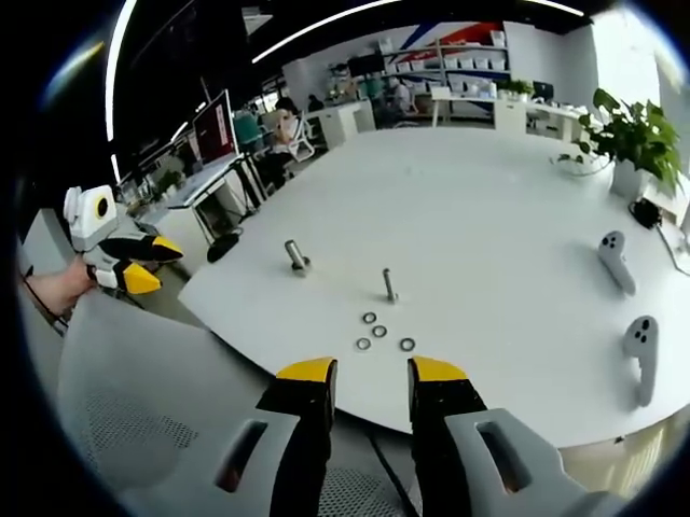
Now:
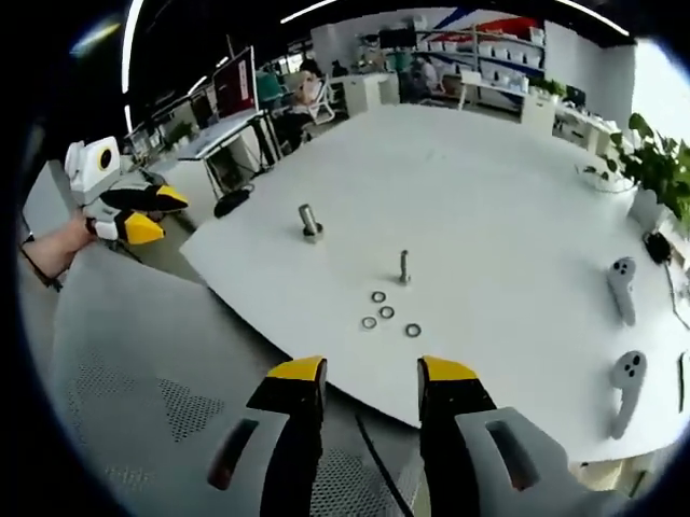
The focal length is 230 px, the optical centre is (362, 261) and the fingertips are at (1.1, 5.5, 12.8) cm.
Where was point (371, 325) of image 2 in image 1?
[365, 346]
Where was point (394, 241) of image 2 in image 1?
[379, 261]
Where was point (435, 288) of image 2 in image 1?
[423, 300]
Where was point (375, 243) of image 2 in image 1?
[362, 266]
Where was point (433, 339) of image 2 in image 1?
[428, 347]
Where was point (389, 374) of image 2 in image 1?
[387, 391]
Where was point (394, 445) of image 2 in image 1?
[403, 459]
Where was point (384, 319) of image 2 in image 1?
[377, 338]
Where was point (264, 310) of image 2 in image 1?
[264, 346]
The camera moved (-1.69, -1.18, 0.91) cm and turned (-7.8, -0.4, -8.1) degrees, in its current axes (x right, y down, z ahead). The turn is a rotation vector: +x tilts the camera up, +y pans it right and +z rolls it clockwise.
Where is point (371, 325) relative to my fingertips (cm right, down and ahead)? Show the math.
In image 1: (365, 346)
Lens distortion: small
Corrected for the turn = (365, 346) rotated by (7.8, 0.4, 8.1) degrees = (357, 312)
Shift in x = 357 - 371 = -14 px
Pixels from centre = 357 - 362 = -5 px
Depth = (focal length × move right - pixels from centre × move ahead) / shift = (230 × (-1.69) - (-5) × 0.91) / (-14) = (-388.7 - (-4.55)) / (-14) = -384.15 / (-14) = 27.4 cm
Right of the camera ≈ 1.0 cm
Down from the camera ≈ 7.9 cm
Offset = (right, down, depth) - fingertips = (1.0, 7.9, 27.4) - (1.1, 5.5, 12.8) = (-0.1, 2.4, 14.6) cm
If I closed now, would that point be between the fingertips? no
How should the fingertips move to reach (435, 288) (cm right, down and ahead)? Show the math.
In image 1: (423, 300)
Lens distortion: small
Corrected for the turn = (423, 300) rotated by (7.8, 0.4, 8.1) degrees = (420, 277)
Shift in x = 420 - 435 = -15 px
Pixels from centre = 420 - 362 = 58 px
Depth = (focal length × move right - pixels from centre × move ahead) / shift = (230 × (-1.69) - 58 × 0.91) / (-15) = (-388.7 - 52.78) / (-15) = -441.48 / (-15) = 29.4 cm
Right of the camera ≈ 9.6 cm
Down from the camera ≈ 3.6 cm
Offset = (right, down, depth) - fingertips = (9.6, 3.6, 29.4) - (1.1, 5.5, 12.8) = (8.5, -1.9, 16.6) cm
If I closed now, would that point be between the fingertips? no
